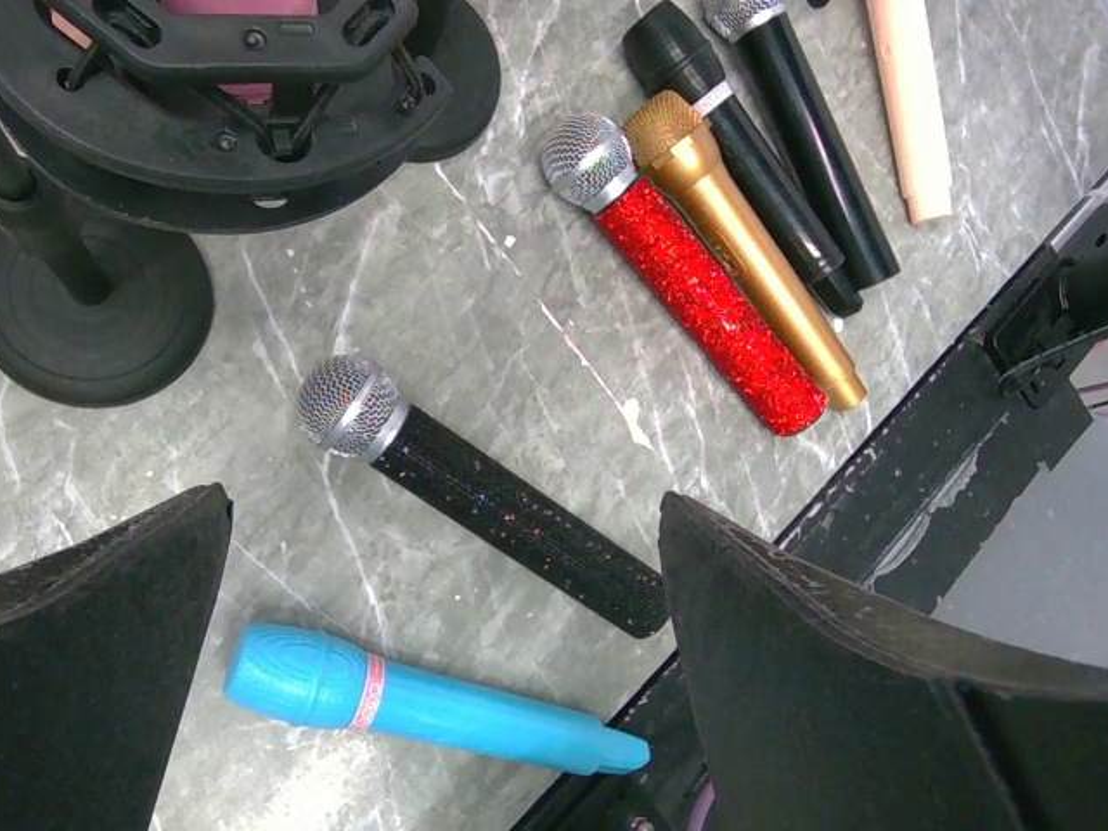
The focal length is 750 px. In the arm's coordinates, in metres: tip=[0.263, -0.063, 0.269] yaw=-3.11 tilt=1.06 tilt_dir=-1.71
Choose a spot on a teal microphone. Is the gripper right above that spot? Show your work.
Teal microphone: at (309, 679)
Where the gripper would land: (322, 519)
Error right in the picture ≈ -0.007 m
Error up in the picture ≈ -0.075 m
Picture right, in the arm's axes = (cos(yaw), sin(yaw)) = (cos(-3.11), sin(-3.11)) = (-1.000, -0.032)
Picture up, in the arm's axes = (-sin(yaw), cos(yaw)) = (0.032, -1.000)
Move = error right * picture right + error up * picture up = -0.007 * (-1.000, -0.032) + (-0.075) * (0.032, -1.000) = (0.005, 0.075) m
New position = tip + move = (0.263, -0.063) + (0.005, 0.075) = (0.268, 0.012) m
Distance to move = sqrt(0.005^2 + 0.075^2) = 0.075 m
Lined up (within 0.02 m)? 0.075 >= 0.02, so no
